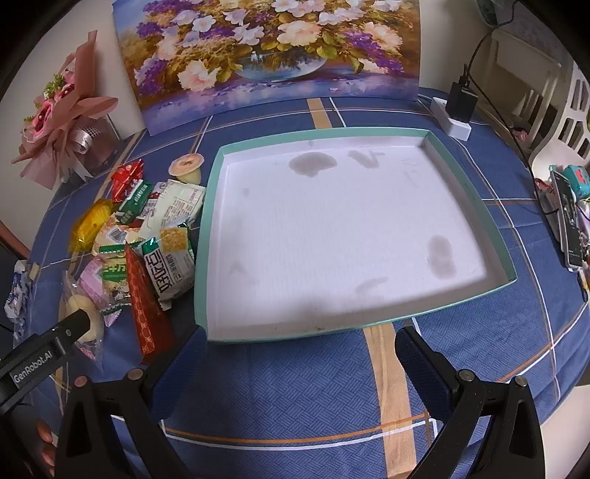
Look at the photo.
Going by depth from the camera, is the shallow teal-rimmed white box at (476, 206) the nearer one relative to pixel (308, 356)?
No
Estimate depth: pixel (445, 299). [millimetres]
Around 172 mm
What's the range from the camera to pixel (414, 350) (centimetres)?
Around 8 cm
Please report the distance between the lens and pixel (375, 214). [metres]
Around 0.22 m
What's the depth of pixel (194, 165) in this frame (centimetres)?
Around 24 cm
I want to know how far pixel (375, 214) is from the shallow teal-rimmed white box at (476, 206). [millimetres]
Around 125 mm
